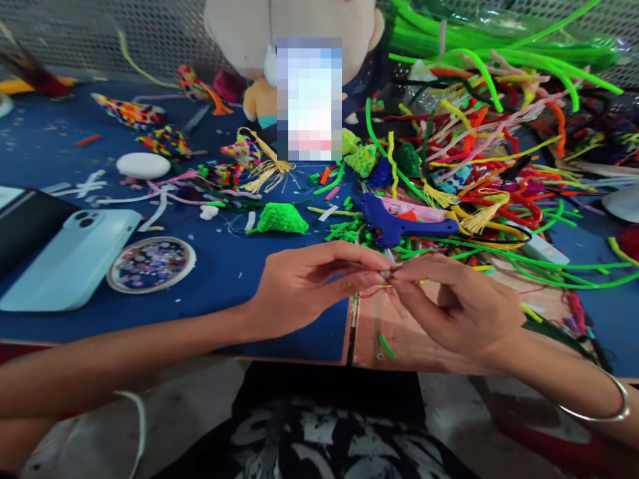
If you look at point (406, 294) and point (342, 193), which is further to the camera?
point (342, 193)

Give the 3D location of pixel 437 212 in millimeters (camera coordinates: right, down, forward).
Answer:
(167, -51, 286)

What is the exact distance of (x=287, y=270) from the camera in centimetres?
13.7

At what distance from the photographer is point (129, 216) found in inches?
12.02

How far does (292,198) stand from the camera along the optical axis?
315 mm

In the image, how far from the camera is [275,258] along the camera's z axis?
0.455ft

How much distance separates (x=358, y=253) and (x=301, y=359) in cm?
16.8

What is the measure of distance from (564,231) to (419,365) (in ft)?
1.084

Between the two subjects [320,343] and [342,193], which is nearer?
[320,343]

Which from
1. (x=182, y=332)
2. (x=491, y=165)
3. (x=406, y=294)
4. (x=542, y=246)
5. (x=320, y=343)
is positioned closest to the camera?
(x=406, y=294)

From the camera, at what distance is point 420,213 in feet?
0.956

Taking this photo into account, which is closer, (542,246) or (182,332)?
(182,332)

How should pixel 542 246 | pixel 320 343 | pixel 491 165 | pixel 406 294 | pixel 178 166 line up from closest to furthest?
pixel 406 294
pixel 320 343
pixel 542 246
pixel 491 165
pixel 178 166

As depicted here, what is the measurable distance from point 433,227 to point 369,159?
0.160m

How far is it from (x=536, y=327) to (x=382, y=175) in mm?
315

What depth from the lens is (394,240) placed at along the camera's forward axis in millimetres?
246

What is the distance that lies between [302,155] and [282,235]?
0.226 metres

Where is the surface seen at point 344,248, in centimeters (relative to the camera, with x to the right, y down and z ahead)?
(1.6, 0.8, 13.3)

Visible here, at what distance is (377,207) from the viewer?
0.266m

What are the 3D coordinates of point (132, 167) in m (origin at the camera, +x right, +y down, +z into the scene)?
(-0.260, -0.134, 0.350)

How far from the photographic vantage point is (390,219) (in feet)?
0.839

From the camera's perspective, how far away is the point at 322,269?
0.176 m

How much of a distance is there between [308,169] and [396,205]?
6.40 inches
